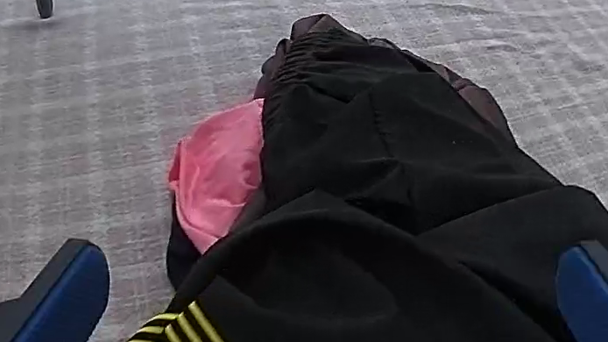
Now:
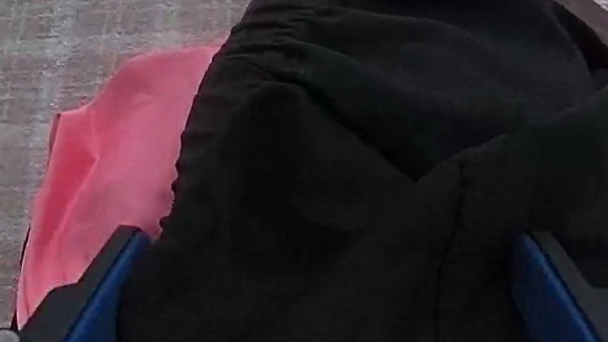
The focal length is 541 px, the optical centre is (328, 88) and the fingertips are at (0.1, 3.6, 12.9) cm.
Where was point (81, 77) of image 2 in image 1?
[171, 138]
